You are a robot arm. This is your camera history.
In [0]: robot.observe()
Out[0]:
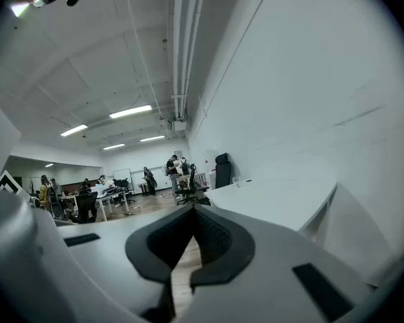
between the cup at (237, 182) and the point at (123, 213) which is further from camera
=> The point at (123, 213)
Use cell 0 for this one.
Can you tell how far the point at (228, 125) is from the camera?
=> 151cm
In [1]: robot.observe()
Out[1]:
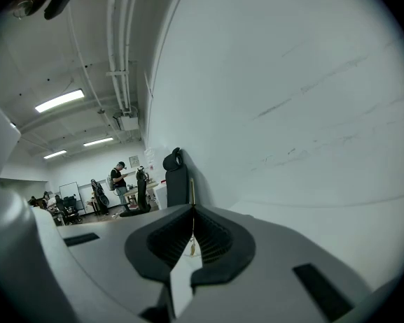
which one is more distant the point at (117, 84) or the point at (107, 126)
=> The point at (107, 126)
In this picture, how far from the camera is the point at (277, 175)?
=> 31cm
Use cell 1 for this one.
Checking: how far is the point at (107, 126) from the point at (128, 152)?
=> 167cm
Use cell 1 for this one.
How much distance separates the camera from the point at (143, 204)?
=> 185cm
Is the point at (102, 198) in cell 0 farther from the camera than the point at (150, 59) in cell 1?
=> Yes
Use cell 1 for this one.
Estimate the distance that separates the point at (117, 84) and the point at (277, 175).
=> 259cm
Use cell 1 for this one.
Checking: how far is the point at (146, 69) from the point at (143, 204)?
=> 257cm
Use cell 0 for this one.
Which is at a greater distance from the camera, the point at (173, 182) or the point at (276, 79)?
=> The point at (173, 182)
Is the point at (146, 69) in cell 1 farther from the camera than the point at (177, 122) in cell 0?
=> No
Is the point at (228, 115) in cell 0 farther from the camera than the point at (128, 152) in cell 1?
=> No
